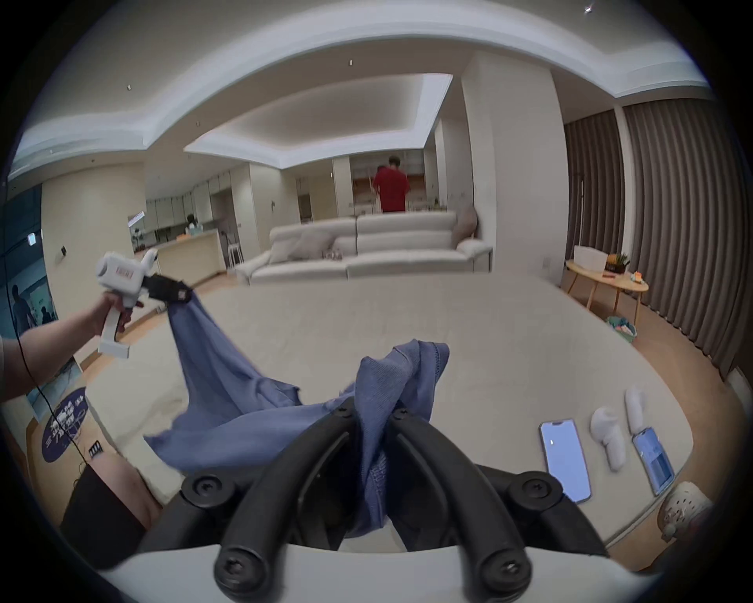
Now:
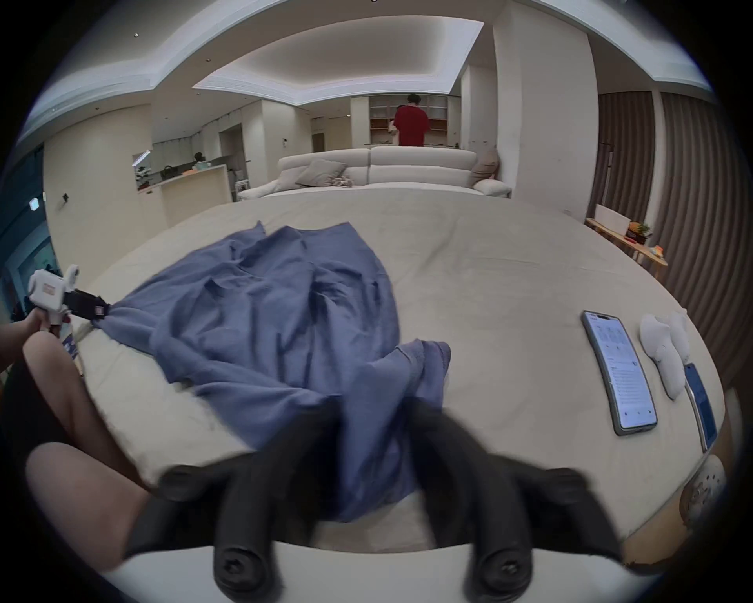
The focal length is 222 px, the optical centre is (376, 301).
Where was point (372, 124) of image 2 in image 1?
[354, 184]
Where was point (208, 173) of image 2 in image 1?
[202, 239]
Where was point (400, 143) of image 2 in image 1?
[383, 206]
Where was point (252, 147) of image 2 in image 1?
[242, 211]
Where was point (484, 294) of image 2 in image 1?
[465, 425]
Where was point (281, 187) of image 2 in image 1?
[274, 259]
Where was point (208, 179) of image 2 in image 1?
[202, 245]
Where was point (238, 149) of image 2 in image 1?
[228, 213]
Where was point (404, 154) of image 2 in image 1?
[388, 221]
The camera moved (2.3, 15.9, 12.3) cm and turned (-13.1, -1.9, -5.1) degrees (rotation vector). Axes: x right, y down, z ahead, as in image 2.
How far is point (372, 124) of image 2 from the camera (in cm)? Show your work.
In image 1: (354, 184)
Lens distortion: too large to triangulate
Depth by eye ≈ 449.0 cm
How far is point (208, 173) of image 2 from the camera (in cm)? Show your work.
In image 1: (202, 239)
Lens distortion: too large to triangulate
Depth by eye ≈ 291.2 cm
